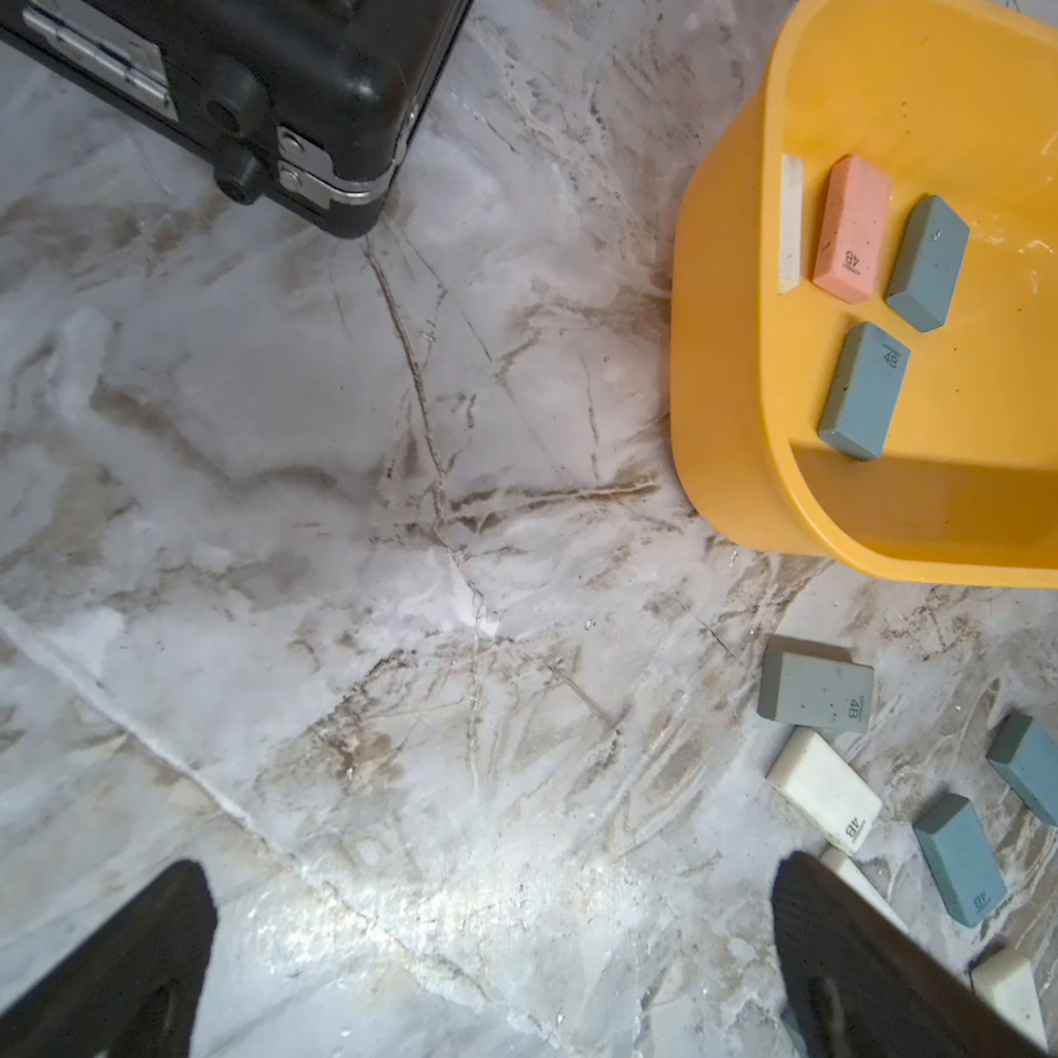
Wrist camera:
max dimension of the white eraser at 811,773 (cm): 5
